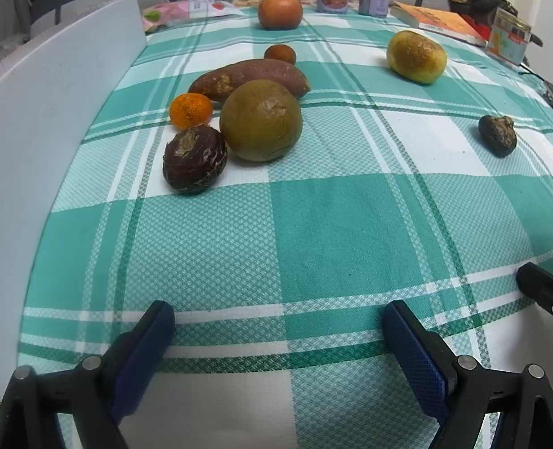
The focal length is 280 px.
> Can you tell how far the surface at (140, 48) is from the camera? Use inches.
12.6 in
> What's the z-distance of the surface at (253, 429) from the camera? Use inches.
3.4 in
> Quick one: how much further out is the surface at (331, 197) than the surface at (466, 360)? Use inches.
3.3 in
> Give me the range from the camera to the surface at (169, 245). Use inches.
5.2 in
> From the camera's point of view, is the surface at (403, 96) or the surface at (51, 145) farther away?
the surface at (403, 96)
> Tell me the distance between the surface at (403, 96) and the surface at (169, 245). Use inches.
9.2 in
